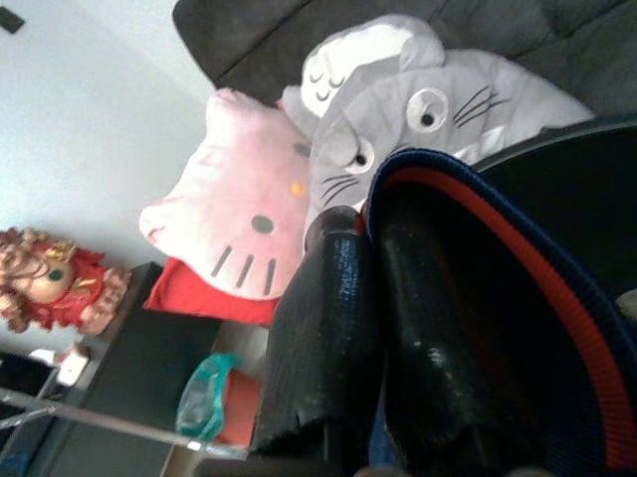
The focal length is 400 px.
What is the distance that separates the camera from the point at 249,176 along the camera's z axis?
0.738m

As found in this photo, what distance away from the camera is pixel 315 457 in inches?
2.70

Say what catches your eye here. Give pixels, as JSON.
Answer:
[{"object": "red-trimmed cloth", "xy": [557, 308]}]

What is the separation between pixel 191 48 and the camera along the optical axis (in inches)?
40.44

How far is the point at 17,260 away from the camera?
3.639ft

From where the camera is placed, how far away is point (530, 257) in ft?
0.248

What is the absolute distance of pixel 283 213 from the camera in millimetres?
708

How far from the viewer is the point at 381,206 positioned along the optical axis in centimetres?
7.7

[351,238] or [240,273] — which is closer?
[351,238]

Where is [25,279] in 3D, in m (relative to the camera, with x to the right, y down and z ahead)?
(-0.828, 0.133, 1.120)

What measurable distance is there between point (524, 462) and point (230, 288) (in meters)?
0.661

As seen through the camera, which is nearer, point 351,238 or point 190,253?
point 351,238

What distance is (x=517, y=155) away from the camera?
9.36 inches

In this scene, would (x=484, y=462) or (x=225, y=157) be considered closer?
(x=484, y=462)

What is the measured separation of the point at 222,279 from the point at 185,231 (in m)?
0.111

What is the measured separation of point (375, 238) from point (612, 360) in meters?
0.046

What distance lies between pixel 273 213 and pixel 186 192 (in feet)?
0.547

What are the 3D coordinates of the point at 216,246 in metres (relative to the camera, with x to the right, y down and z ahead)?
(-0.179, 0.025, 0.696)
